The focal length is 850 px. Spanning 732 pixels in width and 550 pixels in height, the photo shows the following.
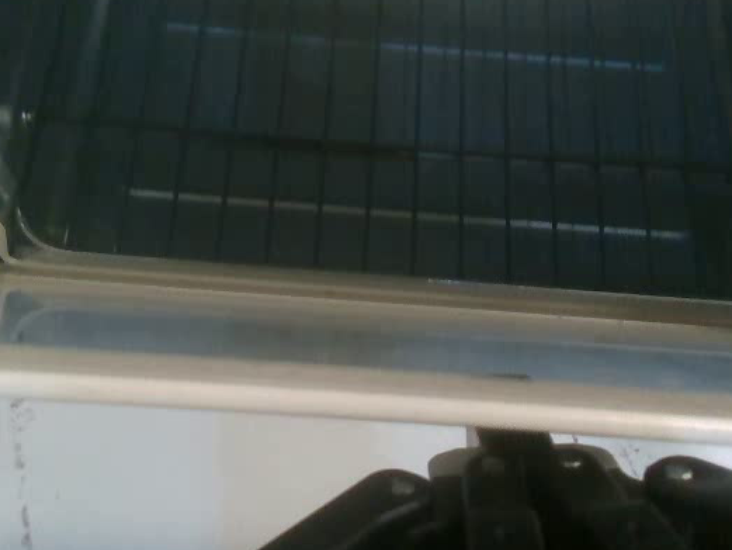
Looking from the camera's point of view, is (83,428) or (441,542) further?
(83,428)

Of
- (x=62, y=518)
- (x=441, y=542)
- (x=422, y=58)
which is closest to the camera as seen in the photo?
(x=441, y=542)

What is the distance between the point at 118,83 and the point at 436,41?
17.1 centimetres

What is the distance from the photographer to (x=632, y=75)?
0.47 meters

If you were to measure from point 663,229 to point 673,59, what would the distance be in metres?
0.10

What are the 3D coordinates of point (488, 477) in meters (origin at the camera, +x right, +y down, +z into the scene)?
(0.019, 0.031, 0.132)

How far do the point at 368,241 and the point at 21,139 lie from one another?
0.550 feet

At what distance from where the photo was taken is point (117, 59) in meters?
0.45

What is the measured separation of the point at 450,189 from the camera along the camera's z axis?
44.0 cm

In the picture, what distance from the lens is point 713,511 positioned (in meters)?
0.13

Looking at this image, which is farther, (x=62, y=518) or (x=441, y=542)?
(x=62, y=518)

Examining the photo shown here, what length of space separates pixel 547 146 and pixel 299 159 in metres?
0.13

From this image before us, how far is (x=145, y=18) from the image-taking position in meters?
0.46

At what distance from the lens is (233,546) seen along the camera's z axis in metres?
0.37

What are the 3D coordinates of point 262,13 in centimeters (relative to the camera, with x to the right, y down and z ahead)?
(-5.7, -14.2, 46.7)

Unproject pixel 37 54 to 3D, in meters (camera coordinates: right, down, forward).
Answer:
(-0.154, -0.103, 0.400)

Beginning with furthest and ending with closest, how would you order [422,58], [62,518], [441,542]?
1. [422,58]
2. [62,518]
3. [441,542]

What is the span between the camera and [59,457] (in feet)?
1.25

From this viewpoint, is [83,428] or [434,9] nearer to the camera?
[83,428]

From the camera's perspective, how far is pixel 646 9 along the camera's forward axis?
491 millimetres

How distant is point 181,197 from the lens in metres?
0.42

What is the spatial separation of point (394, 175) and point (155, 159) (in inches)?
4.78

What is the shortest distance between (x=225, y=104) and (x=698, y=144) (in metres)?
0.25
